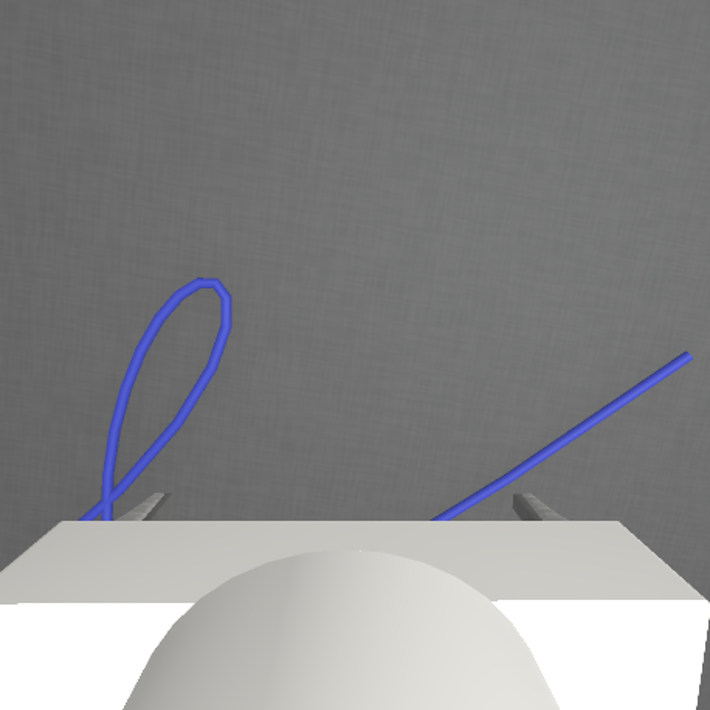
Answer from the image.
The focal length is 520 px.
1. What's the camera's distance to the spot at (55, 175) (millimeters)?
around 249 mm
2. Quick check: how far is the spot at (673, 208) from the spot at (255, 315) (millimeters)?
around 212 mm
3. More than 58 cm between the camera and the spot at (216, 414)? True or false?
false
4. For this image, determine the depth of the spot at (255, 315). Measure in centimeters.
around 26.0 cm
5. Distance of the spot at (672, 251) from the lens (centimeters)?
around 25.4 cm
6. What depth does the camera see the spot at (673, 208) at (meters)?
around 0.250 m
